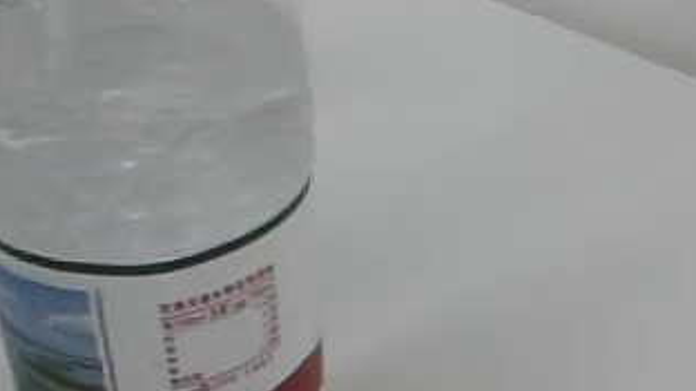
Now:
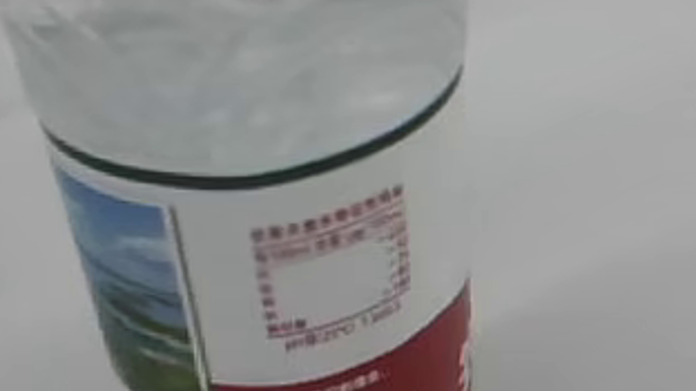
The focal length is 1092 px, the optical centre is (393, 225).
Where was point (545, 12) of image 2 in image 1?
[359, 96]
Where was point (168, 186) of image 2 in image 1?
[92, 274]
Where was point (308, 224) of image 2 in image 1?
[204, 298]
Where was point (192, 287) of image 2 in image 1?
[111, 352]
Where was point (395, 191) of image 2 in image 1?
[268, 268]
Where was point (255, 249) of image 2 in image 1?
[163, 319]
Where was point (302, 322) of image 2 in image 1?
[198, 375]
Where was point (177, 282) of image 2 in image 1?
[98, 349]
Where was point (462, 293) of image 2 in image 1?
[318, 347]
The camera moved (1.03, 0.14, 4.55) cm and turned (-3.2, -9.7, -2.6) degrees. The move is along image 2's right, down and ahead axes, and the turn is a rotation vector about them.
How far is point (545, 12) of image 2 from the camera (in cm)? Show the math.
In image 1: (359, 96)
Lens distortion: small
Without the rotation = (359, 96) rotated by (3.2, 9.7, 2.6) degrees = (553, 35)
Disparity in y = 35 − 12 = 23 px
Pixels from centre = 35 − 225 = -190 px
Depth = (focal length × move down − pixels from centre × move ahead) ÷ disparity = (1092 × 0.14 − (-190) × 4.55) ÷ 23 = (152.88 − (-864.5)) ÷ 23 = 1017.38 ÷ 23 = 44.2 cm
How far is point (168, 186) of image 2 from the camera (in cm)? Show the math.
In image 1: (92, 274)
Lens distortion: small
Without the rotation = (92, 274) rotated by (3.2, 9.7, 2.6) degrees = (283, 203)
Disparity in x = 283 − 168 = 115 px
Pixels from centre = 283 − 393 = -110 px
Depth = (focal length × move right − pixels from centre × move ahead) ÷ disparity = (1092 × 1.03 − (-110) × 4.55) ÷ 115 = (1124.76 − (-500.5)) ÷ 115 = 1625.26 ÷ 115 = 14.1 cm
